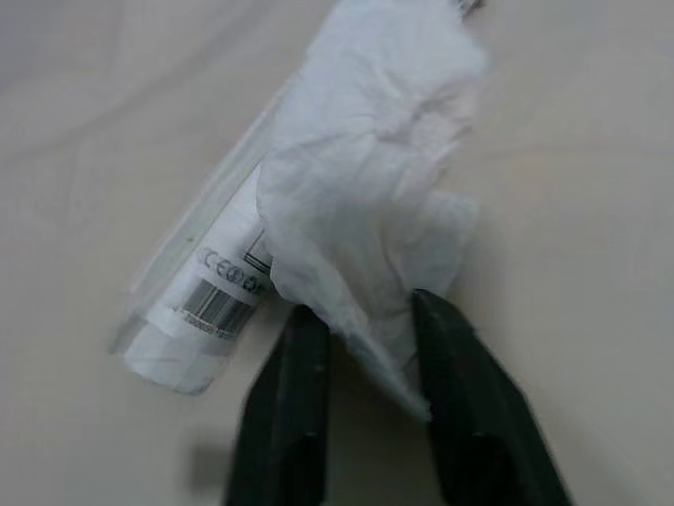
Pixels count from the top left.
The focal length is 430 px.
What's the spatial distance between the crumpled white tissue near 368,190 and pixel 426,96?
=> 2.8 cm
Does the gap between the lens and the crumpled white tissue near 368,190 exceed 20 cm?
=> no
How far off is pixel 93,337 from whoever took this picture?
=> 11.5 cm
Depth of pixel 349,75 from the viewer?
=> 10.2 cm
Find the depth of pixel 426,96.
=> 10.3 cm
Give me the depth of pixel 420,326.
=> 9.1 cm
Does pixel 206,36 appear closer to the camera than pixel 281,181 in this picture?
=> no
